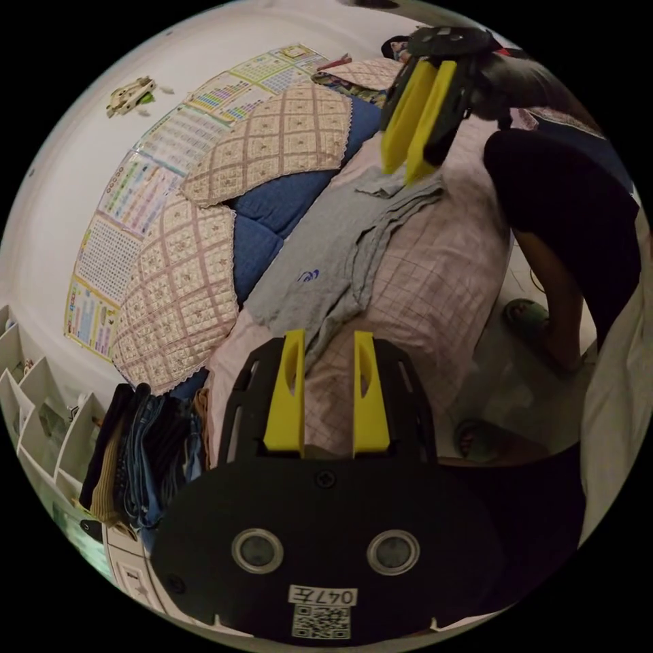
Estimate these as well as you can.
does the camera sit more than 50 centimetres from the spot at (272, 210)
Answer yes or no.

Yes

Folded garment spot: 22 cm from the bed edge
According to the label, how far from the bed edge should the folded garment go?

The label says it should go 22 cm from the bed edge.

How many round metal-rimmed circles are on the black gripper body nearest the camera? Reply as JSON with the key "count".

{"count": 2}

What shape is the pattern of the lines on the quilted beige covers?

The lines form a grid of diamonds.

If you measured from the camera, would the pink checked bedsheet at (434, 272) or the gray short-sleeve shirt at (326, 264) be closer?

The pink checked bedsheet

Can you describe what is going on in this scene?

Seen through a fisheye lens, a gray garment lies on a bed with a pink checked sheet, with two black grippers with yellow jaws above it. Quilted covers with a diamond pattern lie over blue padding by the wall, where colorful educational posters are stuck. A stack of folded clothes sits near white shelving, and a person in sandals is beside the bed.

